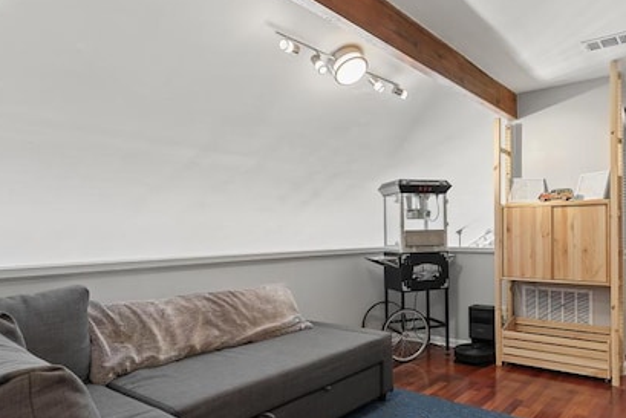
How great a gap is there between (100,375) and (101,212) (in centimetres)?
101

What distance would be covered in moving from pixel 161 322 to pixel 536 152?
3.24 meters

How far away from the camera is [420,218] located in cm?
398

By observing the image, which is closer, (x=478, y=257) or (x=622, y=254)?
(x=622, y=254)

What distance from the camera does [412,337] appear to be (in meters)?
4.25

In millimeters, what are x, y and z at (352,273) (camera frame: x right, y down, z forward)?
(392, 605, 4285)

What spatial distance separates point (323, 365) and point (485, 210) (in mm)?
3318

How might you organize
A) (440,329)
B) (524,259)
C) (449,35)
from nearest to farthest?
(449,35), (524,259), (440,329)

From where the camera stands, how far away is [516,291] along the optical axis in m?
3.91

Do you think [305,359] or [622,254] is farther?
[622,254]

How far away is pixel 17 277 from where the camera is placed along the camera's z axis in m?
2.53

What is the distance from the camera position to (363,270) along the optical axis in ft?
14.4

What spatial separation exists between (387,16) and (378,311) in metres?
2.89

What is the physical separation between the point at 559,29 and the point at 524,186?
5.03 ft

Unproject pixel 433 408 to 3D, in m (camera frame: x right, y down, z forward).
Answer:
(0.78, 1.28, 2.83)

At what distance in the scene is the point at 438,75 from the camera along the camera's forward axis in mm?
2840

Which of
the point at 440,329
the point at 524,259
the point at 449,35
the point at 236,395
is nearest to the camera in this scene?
the point at 236,395

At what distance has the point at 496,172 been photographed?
375cm

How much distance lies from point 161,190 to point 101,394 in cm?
133

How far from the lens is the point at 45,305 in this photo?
2.29 m

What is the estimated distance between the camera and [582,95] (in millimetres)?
3555

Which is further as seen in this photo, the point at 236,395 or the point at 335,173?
the point at 335,173

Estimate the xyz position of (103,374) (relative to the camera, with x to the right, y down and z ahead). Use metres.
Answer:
(-0.99, 0.80, 2.37)
